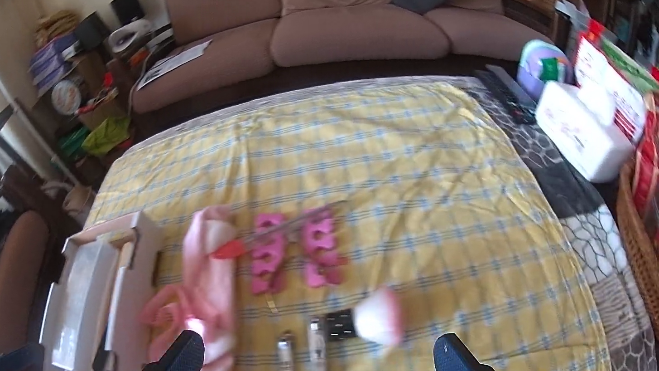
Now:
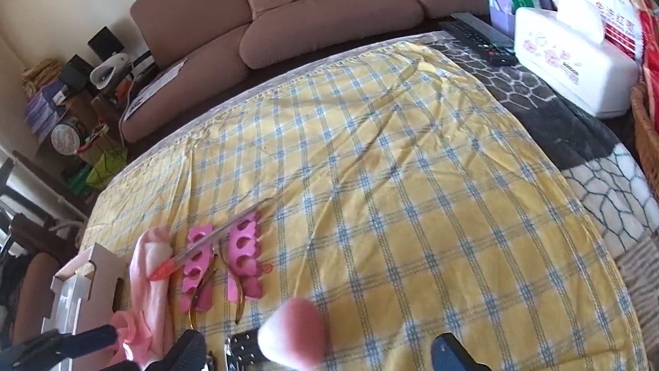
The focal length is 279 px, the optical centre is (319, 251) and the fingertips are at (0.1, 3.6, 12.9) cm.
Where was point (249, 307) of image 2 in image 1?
[328, 292]
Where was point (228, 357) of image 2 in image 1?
[314, 334]
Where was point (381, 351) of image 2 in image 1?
[440, 331]
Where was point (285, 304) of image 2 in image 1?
[382, 290]
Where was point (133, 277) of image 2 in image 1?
[190, 252]
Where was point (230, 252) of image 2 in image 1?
[306, 242]
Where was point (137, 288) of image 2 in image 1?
[194, 263]
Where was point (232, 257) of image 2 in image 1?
[308, 247]
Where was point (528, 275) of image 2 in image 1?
[534, 288]
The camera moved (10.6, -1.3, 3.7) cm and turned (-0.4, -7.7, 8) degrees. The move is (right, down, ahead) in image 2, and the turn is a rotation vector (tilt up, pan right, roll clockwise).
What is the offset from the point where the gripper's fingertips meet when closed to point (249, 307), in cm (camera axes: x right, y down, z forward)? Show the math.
Same point in image 1: (328, 292)
Lens distortion: small
With the camera's turn undone = (328, 292) rotated by (0.4, 7.7, -8) degrees = (371, 286)
Shift in x = 371 − 249 = 122 px
Pixels from centre = 371 − 319 = 52 px
Depth = (focal length × move right − pixels from centre × move ahead) ÷ shift = (279 × 10.6 − 52 × 3.7) ÷ 122 = (2957.4 − 192.4) ÷ 122 = 2765 ÷ 122 = 22.7 cm
Right of the camera ≈ -5.8 cm
Down from the camera ≈ 4.7 cm
From the fingertips = (right, down, depth) − fingertips = (-5.8, 4.7, 22.7) − (0.1, 3.6, 12.9) = (-5.9, 1.1, 9.8) cm
Is that point where the fingertips would close? no
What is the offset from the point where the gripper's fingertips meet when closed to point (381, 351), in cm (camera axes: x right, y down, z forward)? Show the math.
Same point in image 1: (440, 331)
Lens distortion: too large to triangulate
Depth by eye ≈ 17.1 cm
Right of the camera ≈ 4.1 cm
Down from the camera ≈ 6.5 cm
From the fingertips = (right, down, depth) − fingertips = (4.1, 6.5, 17.1) − (0.1, 3.6, 12.9) = (4.0, 2.9, 4.2) cm
Is that point where the fingertips would close? no
